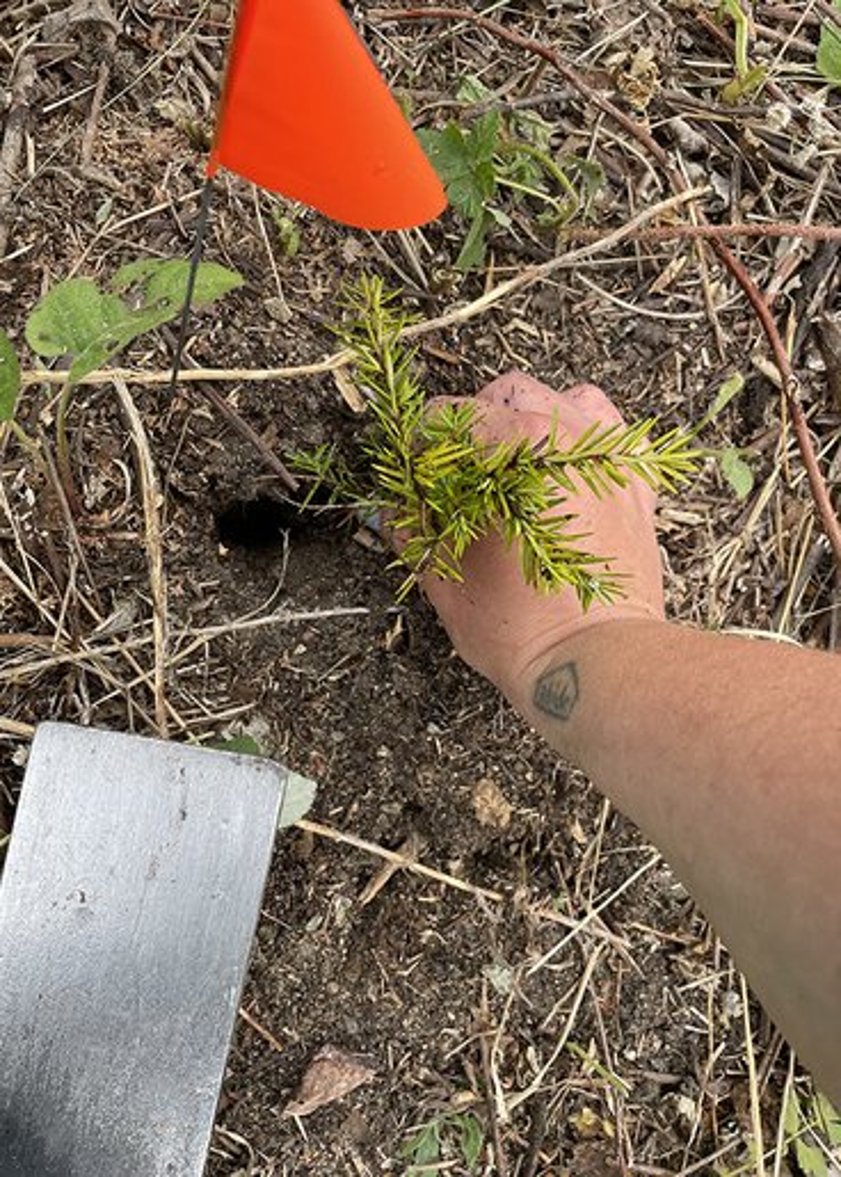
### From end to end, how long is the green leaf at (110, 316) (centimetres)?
10.3

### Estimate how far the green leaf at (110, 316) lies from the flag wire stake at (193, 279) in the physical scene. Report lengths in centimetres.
5.9

